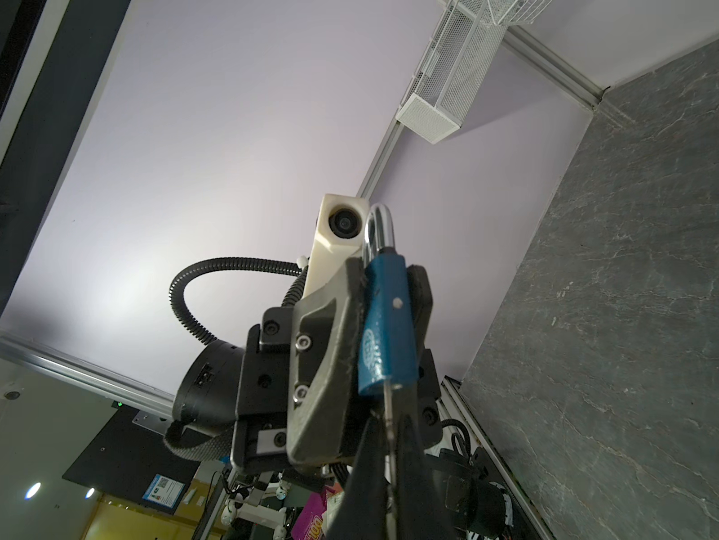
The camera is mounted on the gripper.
**Question:** Which one is deeper in the image, pixel (x=325, y=294) or pixel (x=663, y=128)?
**Answer:** Pixel (x=663, y=128), it's more distant.

**Question:** Which one is deeper in the image, pixel (x=591, y=214) or pixel (x=236, y=316)?
**Answer:** Pixel (x=236, y=316), it's more distant.

**Question:** Which one is deeper in the image, pixel (x=650, y=78) or pixel (x=279, y=337)?
**Answer:** Pixel (x=650, y=78), it's more distant.

